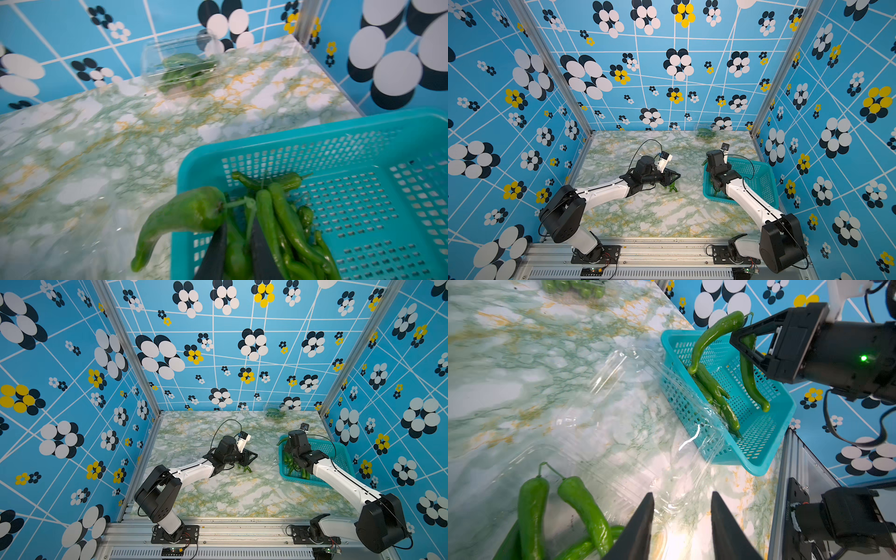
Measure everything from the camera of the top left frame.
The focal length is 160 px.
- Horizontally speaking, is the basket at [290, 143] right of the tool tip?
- Yes.
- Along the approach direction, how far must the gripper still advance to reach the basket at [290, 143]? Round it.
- 11 cm.
